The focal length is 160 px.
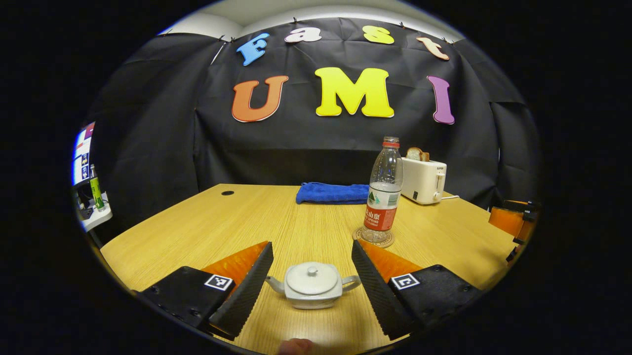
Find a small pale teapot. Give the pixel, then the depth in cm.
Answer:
(311, 285), 10.9 cm

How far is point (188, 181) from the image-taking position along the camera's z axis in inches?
25.37

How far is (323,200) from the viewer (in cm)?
47.4

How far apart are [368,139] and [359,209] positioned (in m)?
0.33

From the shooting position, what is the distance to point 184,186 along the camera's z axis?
0.62 meters

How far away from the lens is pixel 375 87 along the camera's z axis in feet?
1.73

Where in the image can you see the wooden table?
(222,227)

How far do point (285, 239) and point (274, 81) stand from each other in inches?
29.52

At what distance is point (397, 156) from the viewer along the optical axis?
0.705 feet

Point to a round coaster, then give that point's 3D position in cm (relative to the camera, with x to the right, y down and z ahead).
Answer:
(385, 242), at (13.5, 13.4, 25.5)

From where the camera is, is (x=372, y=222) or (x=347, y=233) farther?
(x=347, y=233)

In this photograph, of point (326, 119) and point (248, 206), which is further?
point (326, 119)

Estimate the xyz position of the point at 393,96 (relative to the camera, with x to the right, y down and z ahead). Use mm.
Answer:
(339, -407, 521)

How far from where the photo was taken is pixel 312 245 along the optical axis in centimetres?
27.1

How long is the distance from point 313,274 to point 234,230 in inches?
10.04

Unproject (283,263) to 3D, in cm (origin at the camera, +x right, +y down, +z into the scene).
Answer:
(-4.9, 15.2, 22.0)

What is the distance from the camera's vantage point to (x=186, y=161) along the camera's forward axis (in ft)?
2.05

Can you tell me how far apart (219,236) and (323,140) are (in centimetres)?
51.3

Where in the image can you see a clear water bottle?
[383, 192]

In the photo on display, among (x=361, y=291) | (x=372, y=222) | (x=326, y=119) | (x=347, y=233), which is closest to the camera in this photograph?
(x=361, y=291)

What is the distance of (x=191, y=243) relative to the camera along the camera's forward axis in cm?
22.4
